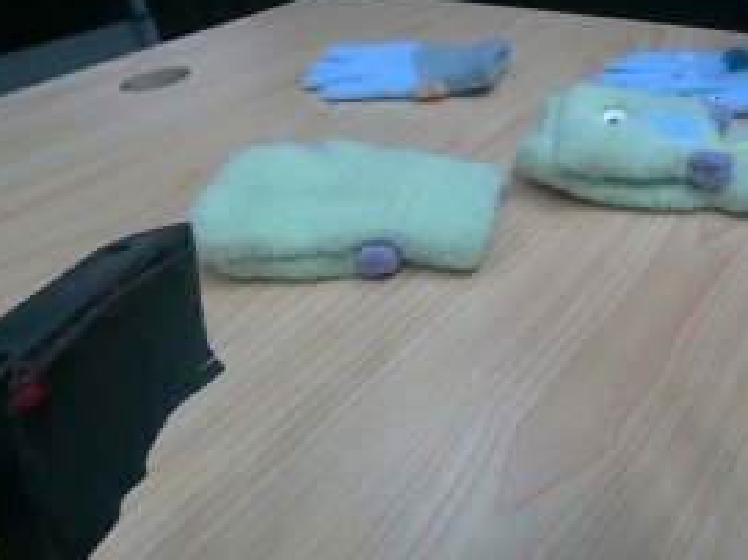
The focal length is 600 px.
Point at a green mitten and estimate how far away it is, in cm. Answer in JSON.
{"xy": [338, 208], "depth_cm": 21.4}
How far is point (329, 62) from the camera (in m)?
0.401
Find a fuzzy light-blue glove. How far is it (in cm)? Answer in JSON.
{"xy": [401, 70], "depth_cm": 36.7}
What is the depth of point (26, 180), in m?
0.310
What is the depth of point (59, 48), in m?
1.441
